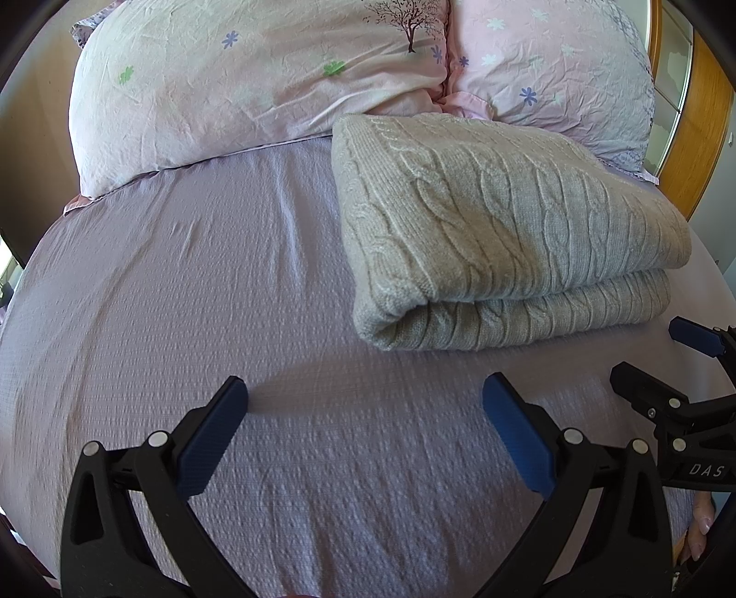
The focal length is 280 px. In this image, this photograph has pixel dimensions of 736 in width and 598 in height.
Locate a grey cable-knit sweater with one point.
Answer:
(497,230)

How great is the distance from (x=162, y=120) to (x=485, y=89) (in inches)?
14.57

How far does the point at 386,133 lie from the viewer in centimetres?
12.2

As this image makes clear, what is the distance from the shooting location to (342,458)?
0.096m

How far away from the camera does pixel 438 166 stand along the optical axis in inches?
3.77

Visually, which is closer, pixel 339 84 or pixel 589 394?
pixel 589 394

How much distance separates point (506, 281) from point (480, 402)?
5.3 cm

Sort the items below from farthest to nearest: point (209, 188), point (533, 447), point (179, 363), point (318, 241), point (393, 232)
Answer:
1. point (209, 188)
2. point (318, 241)
3. point (179, 363)
4. point (393, 232)
5. point (533, 447)

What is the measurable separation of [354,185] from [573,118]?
0.378m

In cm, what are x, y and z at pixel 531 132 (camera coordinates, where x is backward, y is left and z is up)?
(-17.1, -13.5, 13.8)

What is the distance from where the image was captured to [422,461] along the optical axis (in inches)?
3.75

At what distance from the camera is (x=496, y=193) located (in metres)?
0.098

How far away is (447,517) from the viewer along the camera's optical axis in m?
0.080

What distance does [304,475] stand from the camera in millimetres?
91

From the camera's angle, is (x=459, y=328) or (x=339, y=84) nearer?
(x=459, y=328)

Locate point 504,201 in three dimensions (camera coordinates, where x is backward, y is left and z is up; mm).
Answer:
(-99, -55, 40)

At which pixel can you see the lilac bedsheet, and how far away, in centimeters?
[193, 285], 14.5 centimeters

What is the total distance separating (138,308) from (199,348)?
6.6cm

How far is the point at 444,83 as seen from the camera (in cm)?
27.4
